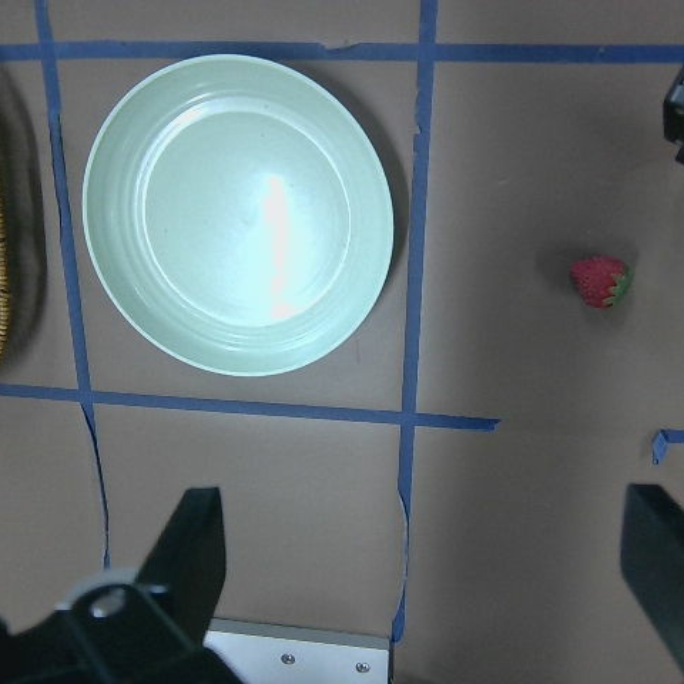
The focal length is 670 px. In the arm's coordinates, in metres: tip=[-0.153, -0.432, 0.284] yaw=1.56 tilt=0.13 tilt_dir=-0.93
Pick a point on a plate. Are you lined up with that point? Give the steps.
Plate: pixel (240, 217)
Going straight down, the gripper lands at: (445, 275)
Error right in the image ≈ -0.130 m
Error up in the image ≈ 0.040 m
Image right, in the arm's axes = (cos(yaw), sin(yaw)) = (cos(1.56), sin(1.56)) = (0.011, 1.000)
Image up, in the arm's axes = (-sin(yaw), cos(yaw)) = (-1.000, 0.011)
Move = error right × image right + error up × image up = -0.130 × (0.011, 1.000) + 0.040 × (-1.000, 0.011) = (-0.041, -0.130) m
Target = tip + move = (-0.153, -0.432) + (-0.041, -0.130) = (-0.194, -0.562) m
Length of the move = √((-0.041)² + (-0.130)²) = 0.136 m
Lined up (within 0.02 m)? 0.136 ≥ 0.02, so no
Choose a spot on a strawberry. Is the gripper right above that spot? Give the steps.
Strawberry: pixel (600, 278)
Going straight down, the gripper lands at: (445, 275)
Error right in the image ≈ 0.091 m
Error up in the image ≈ 0.004 m
Image right, in the arm's axes = (cos(yaw), sin(yaw)) = (cos(1.56), sin(1.56)) = (0.011, 1.000)
Image up, in the arm's axes = (-sin(yaw), cos(yaw)) = (-1.000, 0.011)
Move = error right × image right + error up × image up = 0.091 × (0.011, 1.000) + 0.004 × (-1.000, 0.011) = (-0.003, 0.091) m
Target = tip + move = (-0.153, -0.432) + (-0.003, 0.091) = (-0.156, -0.341) m
Length of the move = √((-0.003)² + 0.091²) = 0.091 m
Lined up (within 0.02 m)? 0.091 ≥ 0.02, so no
